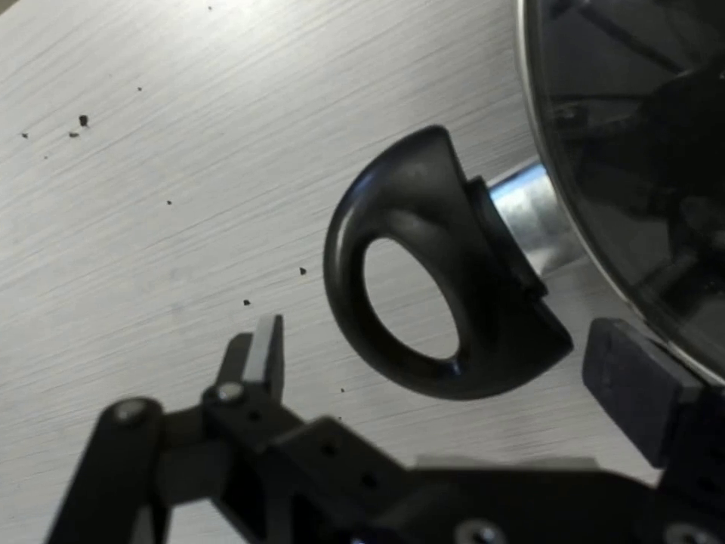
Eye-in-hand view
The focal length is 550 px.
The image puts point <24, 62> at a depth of 282 millimeters.
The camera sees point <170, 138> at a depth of 281 millimeters.
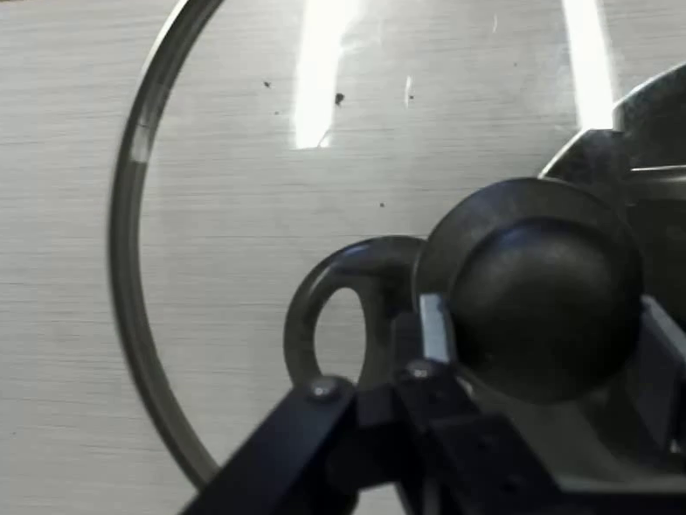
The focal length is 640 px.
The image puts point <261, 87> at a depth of 361 millimeters.
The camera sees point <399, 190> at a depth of 348 millimeters.
